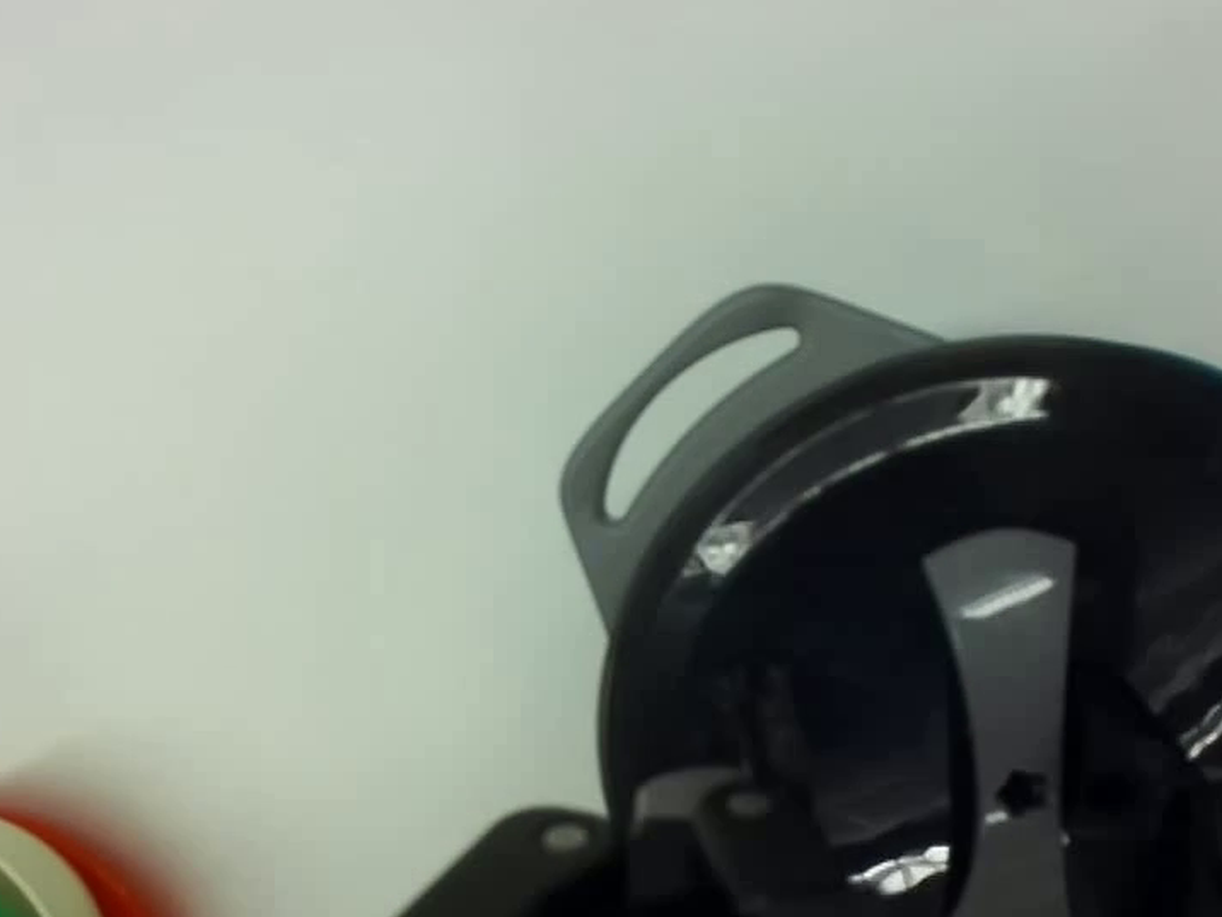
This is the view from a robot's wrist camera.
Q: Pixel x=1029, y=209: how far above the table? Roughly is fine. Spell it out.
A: zero centimetres
